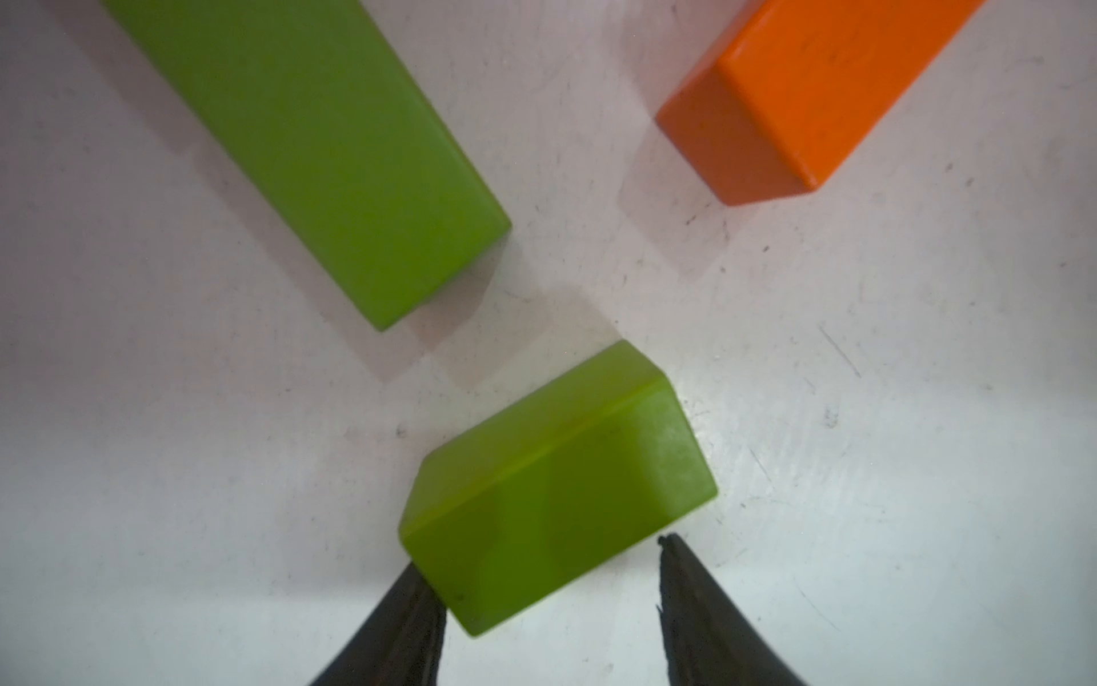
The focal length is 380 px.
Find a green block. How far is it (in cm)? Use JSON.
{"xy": [291, 77], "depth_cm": 5.9}
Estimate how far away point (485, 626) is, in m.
0.082
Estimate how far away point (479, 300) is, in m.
0.095
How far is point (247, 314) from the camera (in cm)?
9.0
